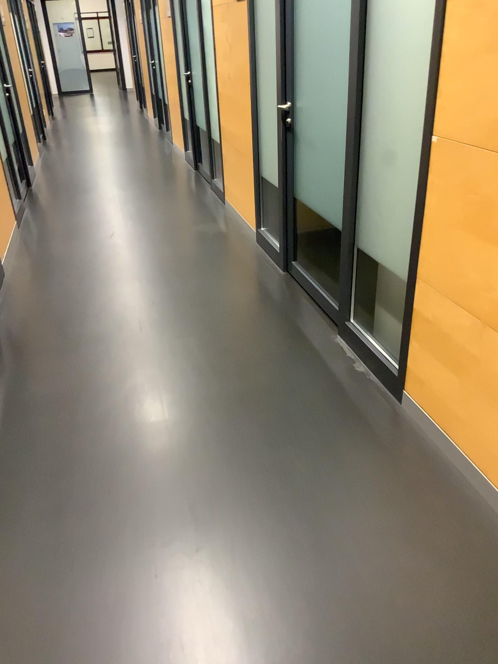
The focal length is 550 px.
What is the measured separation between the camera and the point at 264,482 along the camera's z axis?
6.35 ft

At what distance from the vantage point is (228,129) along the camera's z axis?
439 cm

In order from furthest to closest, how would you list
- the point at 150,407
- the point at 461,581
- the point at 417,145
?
the point at 150,407 → the point at 417,145 → the point at 461,581

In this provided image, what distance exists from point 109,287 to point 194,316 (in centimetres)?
73

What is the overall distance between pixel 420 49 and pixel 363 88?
1.61 feet

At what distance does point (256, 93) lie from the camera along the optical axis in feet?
11.8

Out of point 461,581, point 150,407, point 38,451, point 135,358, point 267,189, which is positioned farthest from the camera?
point 267,189

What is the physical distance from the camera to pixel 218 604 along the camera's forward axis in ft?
5.01

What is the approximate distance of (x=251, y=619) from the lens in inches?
58.3

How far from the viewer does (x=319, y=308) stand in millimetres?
3082

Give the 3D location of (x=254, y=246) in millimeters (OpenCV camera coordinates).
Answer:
(46, -574, 4031)

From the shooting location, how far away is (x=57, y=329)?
9.94 ft

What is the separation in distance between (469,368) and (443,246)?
0.41 meters

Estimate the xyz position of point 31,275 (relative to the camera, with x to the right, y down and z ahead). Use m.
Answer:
(-1.48, -0.34, 3.77)

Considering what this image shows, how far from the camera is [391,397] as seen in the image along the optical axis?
233cm

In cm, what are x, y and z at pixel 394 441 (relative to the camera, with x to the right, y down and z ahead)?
(56, 44, 209)

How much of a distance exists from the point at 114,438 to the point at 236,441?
487 millimetres

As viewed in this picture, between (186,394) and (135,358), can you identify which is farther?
(135,358)

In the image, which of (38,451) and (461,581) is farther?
(38,451)

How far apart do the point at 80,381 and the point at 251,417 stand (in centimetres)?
85

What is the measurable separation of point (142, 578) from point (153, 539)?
141 mm

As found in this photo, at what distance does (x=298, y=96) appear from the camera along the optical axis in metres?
3.05
